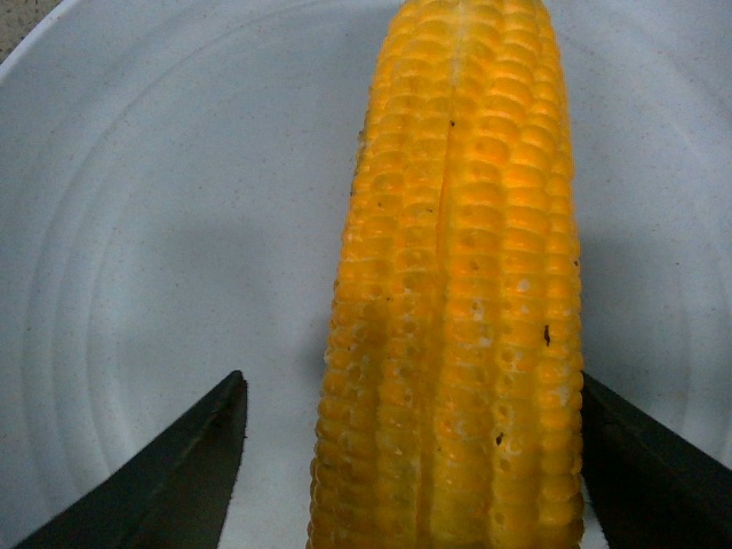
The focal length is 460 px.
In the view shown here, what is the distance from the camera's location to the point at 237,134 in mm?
130

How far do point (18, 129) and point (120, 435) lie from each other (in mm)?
82

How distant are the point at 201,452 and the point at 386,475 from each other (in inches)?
1.22

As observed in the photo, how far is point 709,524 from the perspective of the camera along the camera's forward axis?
0.063 m

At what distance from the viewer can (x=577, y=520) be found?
7.4 cm

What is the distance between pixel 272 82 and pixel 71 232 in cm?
7.0

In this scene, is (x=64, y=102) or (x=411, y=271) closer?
(x=411, y=271)

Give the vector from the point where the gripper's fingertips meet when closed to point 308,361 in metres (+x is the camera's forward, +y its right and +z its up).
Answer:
(0.018, -0.023, 0.001)

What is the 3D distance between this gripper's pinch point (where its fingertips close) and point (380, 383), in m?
0.025

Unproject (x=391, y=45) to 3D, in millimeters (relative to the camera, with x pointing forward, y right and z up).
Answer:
(96, 5, 50)

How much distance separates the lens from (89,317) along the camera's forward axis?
0.401 ft

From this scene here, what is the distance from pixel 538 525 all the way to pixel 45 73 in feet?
0.486

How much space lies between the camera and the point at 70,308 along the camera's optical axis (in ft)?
0.399

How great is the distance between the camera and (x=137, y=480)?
6.7cm

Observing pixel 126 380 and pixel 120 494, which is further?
pixel 126 380

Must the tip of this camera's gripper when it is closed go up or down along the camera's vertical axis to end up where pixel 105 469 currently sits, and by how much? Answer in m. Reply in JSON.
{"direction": "down", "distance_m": 0.026}

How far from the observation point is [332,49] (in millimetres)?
130

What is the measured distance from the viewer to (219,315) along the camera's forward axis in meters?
0.122

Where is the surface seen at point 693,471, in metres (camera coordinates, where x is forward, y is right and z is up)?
(0.068, 0.049, -0.029)

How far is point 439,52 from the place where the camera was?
8.7 centimetres

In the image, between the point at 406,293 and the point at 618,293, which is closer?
the point at 406,293

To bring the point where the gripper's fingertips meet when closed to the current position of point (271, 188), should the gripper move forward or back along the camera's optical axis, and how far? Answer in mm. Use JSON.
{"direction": "forward", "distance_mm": 27}

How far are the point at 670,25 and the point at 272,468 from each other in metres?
0.148

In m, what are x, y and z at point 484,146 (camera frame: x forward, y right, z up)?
(0.080, 0.021, 0.024)

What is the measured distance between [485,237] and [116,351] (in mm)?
102
